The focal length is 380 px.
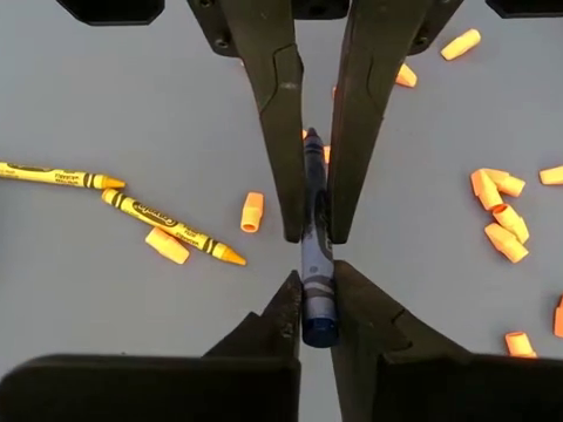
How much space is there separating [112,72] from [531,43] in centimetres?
29.3

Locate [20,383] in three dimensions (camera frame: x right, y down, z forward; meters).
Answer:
(-0.024, 0.016, 0.033)

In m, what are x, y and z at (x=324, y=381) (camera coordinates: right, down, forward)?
(0.023, 0.091, 0.203)

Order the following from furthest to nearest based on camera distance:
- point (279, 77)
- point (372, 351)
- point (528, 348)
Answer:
point (528, 348) → point (279, 77) → point (372, 351)

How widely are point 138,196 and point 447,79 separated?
218mm

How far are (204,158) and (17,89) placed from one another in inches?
5.29

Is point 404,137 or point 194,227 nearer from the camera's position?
point 194,227

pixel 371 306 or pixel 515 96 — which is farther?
pixel 515 96

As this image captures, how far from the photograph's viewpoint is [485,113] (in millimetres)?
258

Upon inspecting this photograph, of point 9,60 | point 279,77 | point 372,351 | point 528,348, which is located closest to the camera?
point 372,351

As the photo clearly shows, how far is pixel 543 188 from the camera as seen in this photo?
245 millimetres

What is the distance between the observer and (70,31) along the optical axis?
0.836 feet

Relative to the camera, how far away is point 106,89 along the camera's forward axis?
244 mm

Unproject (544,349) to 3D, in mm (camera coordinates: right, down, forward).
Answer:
(146, 77, 216)

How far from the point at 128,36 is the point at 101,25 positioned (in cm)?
13.0

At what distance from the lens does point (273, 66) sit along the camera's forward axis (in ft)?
0.330

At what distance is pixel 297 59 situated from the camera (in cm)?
10.1

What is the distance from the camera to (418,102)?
0.257 metres

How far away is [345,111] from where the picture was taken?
0.101 m

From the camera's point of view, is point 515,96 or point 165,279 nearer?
point 165,279

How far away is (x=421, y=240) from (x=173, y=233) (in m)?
0.146

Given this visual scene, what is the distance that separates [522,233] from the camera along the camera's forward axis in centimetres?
22.9

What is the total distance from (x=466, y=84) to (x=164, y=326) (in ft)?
0.814
